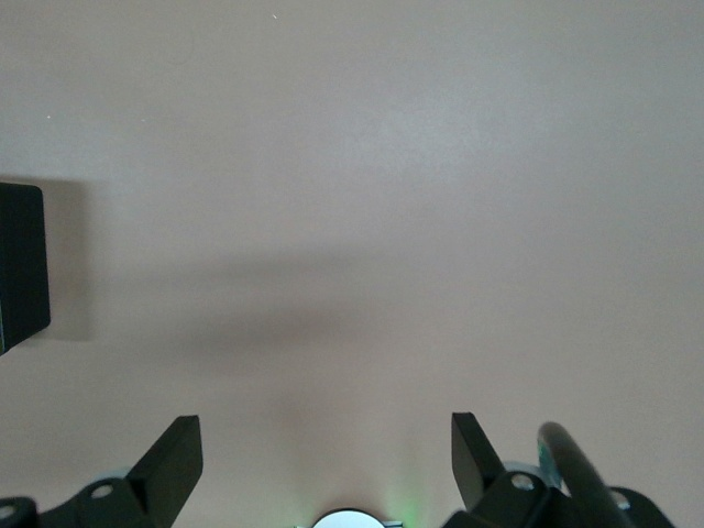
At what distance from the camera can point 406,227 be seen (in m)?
0.632

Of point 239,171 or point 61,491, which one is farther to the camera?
point 61,491

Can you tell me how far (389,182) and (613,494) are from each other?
55.3cm

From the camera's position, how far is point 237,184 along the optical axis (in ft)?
2.056

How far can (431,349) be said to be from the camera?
2.187ft

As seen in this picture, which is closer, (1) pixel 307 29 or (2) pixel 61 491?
(1) pixel 307 29

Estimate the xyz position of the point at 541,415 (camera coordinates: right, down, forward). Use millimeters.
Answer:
(302, 242, 683)

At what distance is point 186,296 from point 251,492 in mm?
357

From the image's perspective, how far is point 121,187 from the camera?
632 millimetres

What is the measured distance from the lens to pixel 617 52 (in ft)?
1.896

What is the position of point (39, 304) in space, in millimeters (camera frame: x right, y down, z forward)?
(-475, 58, 634)

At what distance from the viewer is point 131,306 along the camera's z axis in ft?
2.190

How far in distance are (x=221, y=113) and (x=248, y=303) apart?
0.925 ft

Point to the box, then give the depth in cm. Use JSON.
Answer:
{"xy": [21, 265], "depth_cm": 58.9}

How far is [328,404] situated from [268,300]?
0.195 meters

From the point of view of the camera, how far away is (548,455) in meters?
0.246

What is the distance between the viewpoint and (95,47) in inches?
23.43

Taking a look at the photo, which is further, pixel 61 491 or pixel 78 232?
pixel 61 491
